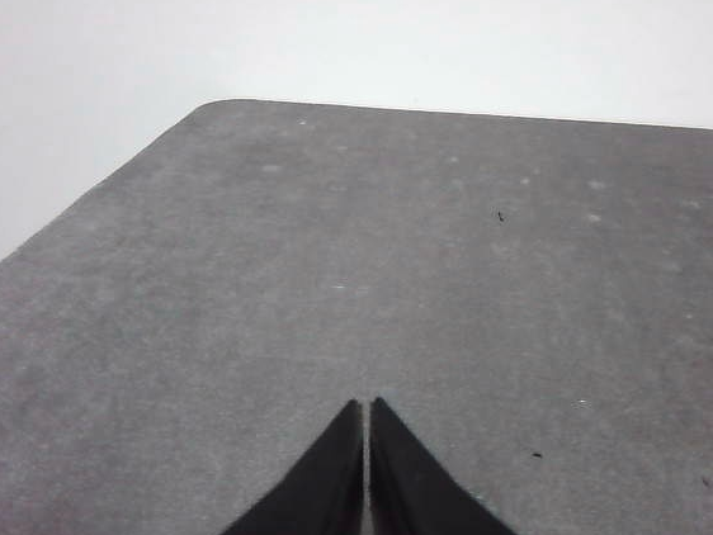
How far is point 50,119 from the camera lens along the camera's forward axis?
0.742 meters

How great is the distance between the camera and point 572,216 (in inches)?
18.48

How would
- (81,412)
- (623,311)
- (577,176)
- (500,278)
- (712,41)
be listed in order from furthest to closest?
(712,41) > (577,176) > (500,278) > (623,311) > (81,412)

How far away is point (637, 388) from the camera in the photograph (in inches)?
11.76

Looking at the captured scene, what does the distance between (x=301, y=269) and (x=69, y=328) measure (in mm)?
143

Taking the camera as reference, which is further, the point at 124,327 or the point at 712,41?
the point at 712,41

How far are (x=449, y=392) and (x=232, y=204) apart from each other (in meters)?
0.257

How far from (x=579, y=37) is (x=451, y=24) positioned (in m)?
0.142

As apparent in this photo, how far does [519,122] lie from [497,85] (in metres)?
0.050

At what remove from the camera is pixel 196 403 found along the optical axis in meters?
0.284

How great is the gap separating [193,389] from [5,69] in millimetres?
622

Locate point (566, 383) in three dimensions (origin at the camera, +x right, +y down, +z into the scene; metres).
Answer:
(0.110, 0.061, 0.300)

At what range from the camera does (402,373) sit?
0.305 metres

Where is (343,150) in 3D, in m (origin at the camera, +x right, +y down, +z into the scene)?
(-0.013, -0.119, 0.585)

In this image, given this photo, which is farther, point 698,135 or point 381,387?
point 698,135

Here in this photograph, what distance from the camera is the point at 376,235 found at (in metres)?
0.434

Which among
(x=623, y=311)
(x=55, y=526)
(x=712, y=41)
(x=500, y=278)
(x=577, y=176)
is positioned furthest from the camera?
(x=712, y=41)

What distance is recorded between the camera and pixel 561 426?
0.275m

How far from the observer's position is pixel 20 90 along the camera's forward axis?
0.726 m

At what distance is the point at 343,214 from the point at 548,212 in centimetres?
16.9

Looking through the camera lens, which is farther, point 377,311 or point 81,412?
point 377,311

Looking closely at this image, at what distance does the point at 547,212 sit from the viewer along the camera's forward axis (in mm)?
473

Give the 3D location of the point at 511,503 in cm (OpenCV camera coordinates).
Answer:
(6.5, 9.9, 23.8)
